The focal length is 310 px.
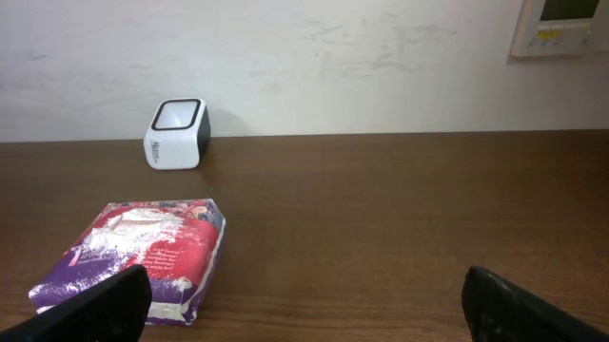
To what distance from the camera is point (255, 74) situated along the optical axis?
1.919 feet

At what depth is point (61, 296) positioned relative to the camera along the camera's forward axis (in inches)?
9.54

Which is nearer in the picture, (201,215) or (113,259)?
(113,259)

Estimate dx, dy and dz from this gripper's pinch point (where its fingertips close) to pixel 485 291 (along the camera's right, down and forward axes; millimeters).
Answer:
(50, -2, -13)

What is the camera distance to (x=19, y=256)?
36.0 centimetres

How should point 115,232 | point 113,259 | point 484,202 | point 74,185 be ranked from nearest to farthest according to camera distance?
point 113,259
point 115,232
point 484,202
point 74,185

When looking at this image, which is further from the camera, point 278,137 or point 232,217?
point 278,137

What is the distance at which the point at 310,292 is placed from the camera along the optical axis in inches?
11.68

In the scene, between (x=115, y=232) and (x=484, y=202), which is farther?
(x=484, y=202)

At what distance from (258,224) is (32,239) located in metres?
0.283

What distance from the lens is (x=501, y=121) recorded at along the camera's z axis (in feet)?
1.983

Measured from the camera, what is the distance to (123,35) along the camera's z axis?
0.563 meters

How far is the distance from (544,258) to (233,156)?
0.467m

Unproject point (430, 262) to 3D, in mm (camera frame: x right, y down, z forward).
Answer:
(135, 98, 322)

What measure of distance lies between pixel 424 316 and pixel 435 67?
0.453 meters

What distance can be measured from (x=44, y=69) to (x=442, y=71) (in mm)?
768

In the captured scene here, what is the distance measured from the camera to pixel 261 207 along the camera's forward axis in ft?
1.381

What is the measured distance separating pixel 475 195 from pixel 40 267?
1.777 ft

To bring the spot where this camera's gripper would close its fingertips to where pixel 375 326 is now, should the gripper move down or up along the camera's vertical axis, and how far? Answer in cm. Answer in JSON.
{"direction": "down", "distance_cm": 10.0}

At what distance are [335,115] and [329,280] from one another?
38.0cm

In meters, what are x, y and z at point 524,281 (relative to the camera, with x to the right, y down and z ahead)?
(0.216, 0.108, 0.296)

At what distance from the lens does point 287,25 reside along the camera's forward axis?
21.26 inches

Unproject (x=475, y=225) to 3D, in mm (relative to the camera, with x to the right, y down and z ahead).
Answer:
(209, 67, 370)

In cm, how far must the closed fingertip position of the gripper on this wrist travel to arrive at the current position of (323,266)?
24.1

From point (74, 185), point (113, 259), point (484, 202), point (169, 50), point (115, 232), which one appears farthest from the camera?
point (169, 50)

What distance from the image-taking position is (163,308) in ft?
0.775

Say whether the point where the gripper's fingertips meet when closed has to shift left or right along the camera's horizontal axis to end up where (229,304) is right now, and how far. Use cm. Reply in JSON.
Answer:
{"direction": "left", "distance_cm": 6.7}
